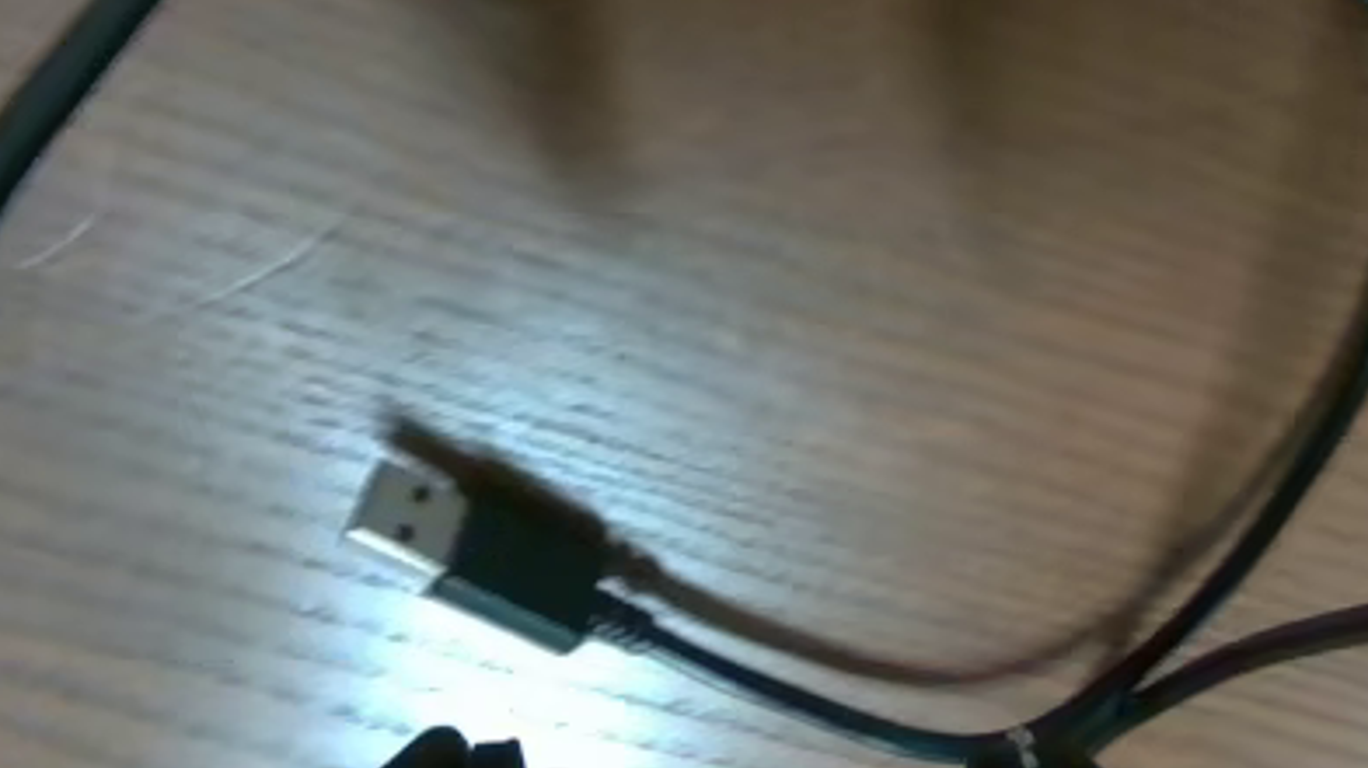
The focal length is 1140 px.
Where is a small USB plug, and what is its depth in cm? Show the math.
Position in the image: (507, 549)
Edges: (367, 489), (602, 595)
Span in pixels = √((602 − 367)² + (595 − 489)²) = 258 px
True span ≈ 3.4 cm
Depth = focal length × true span / span in pixels = 1140 × 3.4 / 258 = 15.0 cm
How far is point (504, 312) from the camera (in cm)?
14.4
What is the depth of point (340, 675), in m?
0.162
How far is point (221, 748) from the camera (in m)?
0.164
